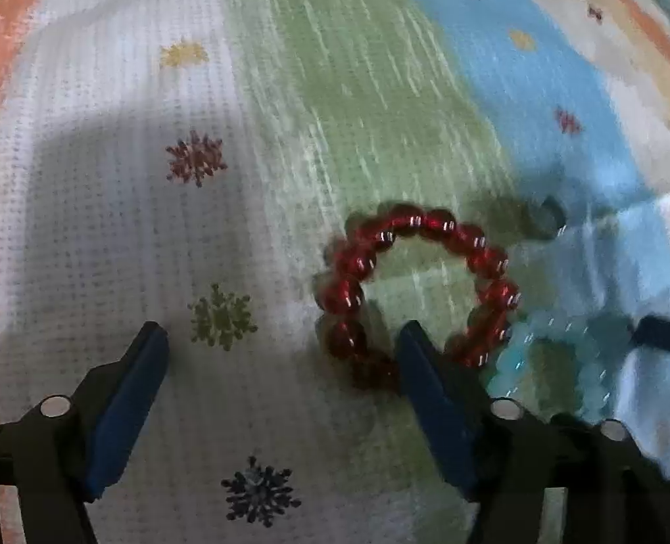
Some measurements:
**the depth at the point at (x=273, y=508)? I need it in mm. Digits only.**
109

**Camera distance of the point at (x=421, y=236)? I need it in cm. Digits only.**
14.8

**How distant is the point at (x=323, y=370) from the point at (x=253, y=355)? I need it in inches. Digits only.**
0.9

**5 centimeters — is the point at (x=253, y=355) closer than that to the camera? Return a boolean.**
false

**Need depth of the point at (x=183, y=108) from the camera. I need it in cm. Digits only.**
14.3

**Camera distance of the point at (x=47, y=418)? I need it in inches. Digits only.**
2.6

